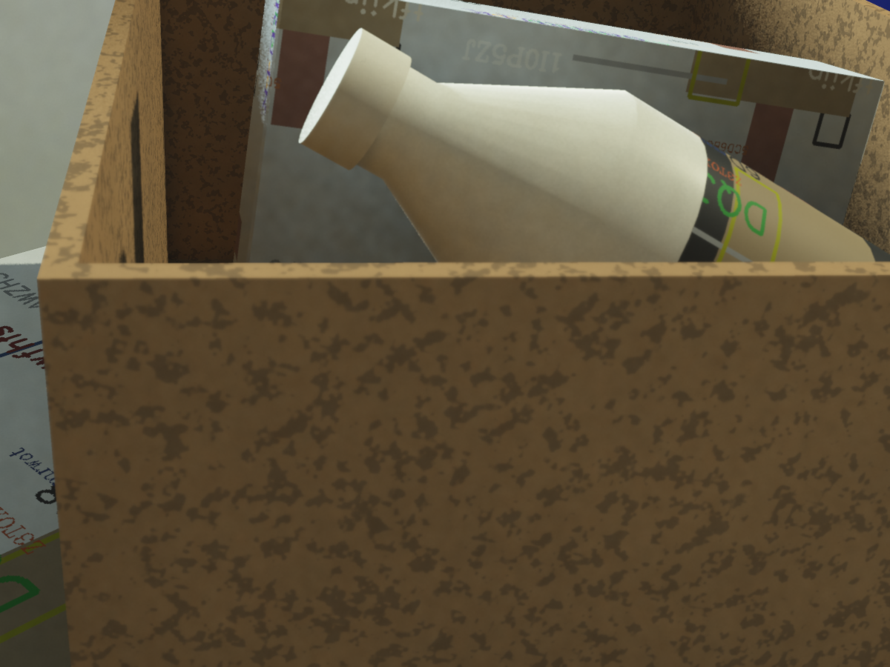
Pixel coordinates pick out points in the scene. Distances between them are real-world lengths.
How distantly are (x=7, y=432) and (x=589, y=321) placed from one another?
310 mm

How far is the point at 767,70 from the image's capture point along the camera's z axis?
35.0 centimetres

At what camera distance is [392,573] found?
0.715 ft

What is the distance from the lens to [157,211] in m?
0.471

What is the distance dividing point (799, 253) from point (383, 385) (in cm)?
12.6

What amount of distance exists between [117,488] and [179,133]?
38.0 centimetres

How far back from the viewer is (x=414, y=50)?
0.325 m

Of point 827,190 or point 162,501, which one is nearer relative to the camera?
point 162,501

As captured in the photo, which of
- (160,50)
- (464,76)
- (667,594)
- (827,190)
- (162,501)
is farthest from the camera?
(160,50)

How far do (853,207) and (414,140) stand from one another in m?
0.223

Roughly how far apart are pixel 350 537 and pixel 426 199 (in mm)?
92

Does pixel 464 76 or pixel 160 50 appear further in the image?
pixel 160 50

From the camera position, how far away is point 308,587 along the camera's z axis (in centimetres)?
21.6

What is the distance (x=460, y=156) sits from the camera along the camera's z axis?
0.268 m

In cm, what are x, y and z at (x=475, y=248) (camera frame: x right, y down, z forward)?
(0.7, -1.9, 27.2)

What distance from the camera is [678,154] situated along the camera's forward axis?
0.893 feet

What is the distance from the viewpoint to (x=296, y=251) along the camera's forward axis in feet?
1.108

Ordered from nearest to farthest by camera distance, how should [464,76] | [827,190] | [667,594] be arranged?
1. [667,594]
2. [464,76]
3. [827,190]

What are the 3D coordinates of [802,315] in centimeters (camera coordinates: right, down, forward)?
(6.2, -0.3, 20.7)

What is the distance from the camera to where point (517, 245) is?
0.267 metres

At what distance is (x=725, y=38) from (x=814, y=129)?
0.621 feet

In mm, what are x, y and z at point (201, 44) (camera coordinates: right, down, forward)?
(-110, -130, 536)

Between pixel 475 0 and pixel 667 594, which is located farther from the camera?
pixel 475 0
